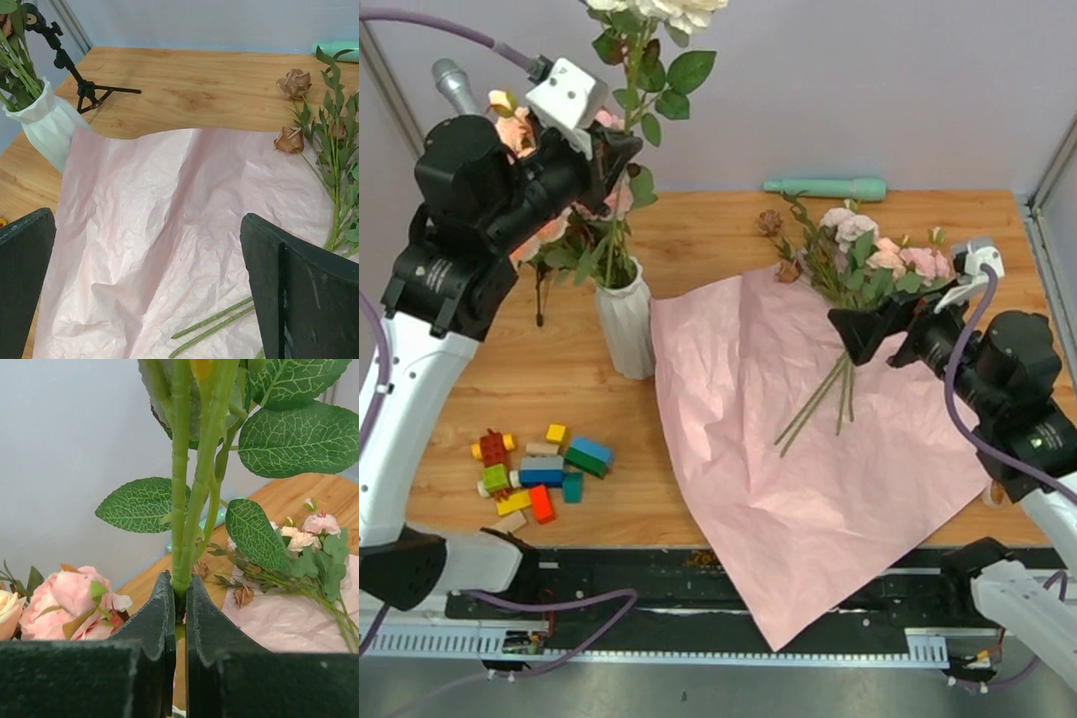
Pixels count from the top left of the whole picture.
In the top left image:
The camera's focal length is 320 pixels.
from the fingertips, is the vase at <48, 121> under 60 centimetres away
yep

